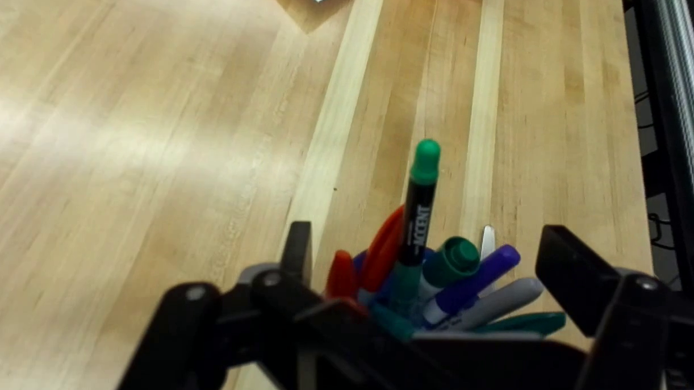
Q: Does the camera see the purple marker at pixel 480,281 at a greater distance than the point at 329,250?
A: Nope.
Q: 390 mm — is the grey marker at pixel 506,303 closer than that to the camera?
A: Yep.
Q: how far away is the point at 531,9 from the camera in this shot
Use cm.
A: 46.6 cm.
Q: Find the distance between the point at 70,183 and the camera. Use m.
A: 0.254 m.
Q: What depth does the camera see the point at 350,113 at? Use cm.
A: 33.8 cm.
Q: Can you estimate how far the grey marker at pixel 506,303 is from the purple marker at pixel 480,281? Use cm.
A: 1.4 cm.
